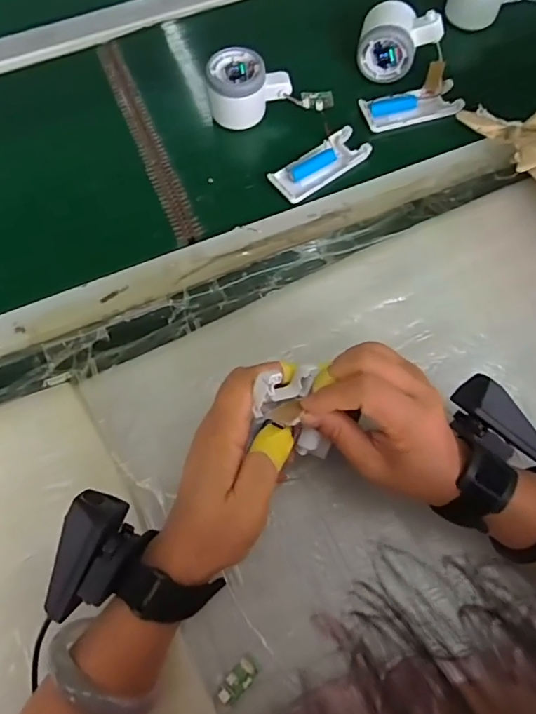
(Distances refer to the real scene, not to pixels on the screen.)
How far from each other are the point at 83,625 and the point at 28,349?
0.759 ft

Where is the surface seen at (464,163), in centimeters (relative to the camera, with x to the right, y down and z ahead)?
(19.8, -19.6, 50.2)

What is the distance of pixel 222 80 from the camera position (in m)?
0.48

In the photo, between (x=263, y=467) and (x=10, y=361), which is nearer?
(x=263, y=467)

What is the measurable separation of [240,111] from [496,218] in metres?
0.27

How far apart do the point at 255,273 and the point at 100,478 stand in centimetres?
21.9

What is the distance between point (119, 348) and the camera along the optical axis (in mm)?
430

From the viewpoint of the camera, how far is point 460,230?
1.484 ft

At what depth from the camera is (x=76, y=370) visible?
0.42 m

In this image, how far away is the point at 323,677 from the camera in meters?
0.34

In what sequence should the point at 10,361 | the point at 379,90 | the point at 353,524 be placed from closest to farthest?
the point at 353,524 < the point at 10,361 < the point at 379,90

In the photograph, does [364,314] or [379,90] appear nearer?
[364,314]

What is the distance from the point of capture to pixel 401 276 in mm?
444

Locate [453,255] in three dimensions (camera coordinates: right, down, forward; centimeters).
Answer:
(16.7, -9.1, 44.7)

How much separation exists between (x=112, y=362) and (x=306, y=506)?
20.0cm

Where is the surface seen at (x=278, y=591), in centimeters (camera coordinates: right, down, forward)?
(0.8, 17.3, 36.5)

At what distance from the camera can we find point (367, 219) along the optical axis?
0.47 m

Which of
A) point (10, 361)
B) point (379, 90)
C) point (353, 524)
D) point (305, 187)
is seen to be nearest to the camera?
point (353, 524)

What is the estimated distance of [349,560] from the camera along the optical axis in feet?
1.23

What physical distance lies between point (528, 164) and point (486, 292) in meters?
0.11

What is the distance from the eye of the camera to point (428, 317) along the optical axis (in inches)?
17.02

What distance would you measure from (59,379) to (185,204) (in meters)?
0.21

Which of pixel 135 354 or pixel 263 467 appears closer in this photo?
pixel 263 467
